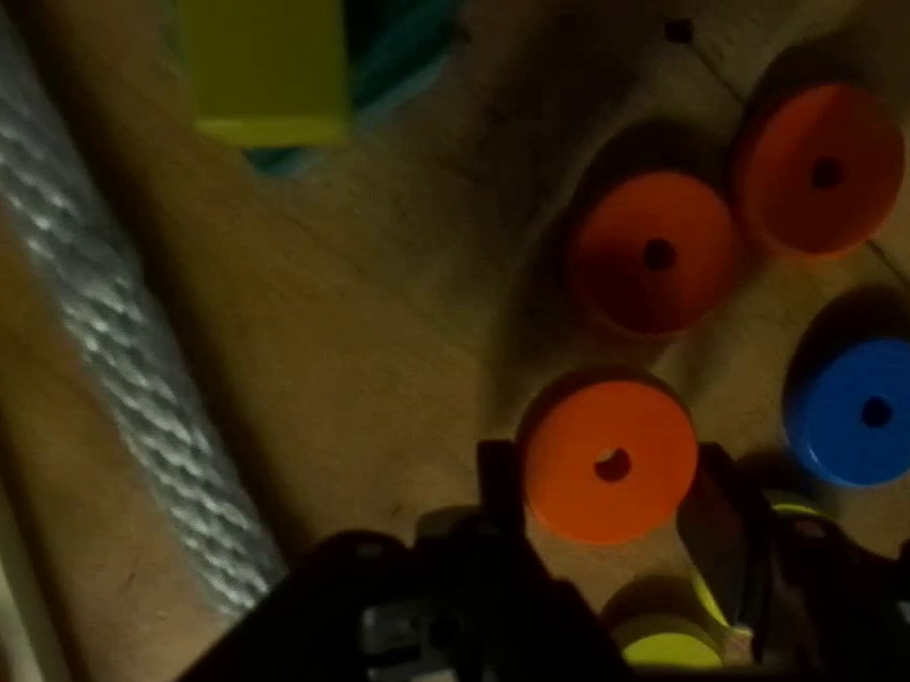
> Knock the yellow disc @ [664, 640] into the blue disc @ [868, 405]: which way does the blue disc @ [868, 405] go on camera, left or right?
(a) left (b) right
(b) right
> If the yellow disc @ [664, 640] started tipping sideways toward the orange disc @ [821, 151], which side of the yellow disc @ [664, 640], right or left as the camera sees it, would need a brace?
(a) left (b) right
(b) right
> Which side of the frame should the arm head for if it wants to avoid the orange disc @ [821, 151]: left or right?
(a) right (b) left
(b) left
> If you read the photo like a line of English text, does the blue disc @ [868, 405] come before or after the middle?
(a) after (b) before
(a) after
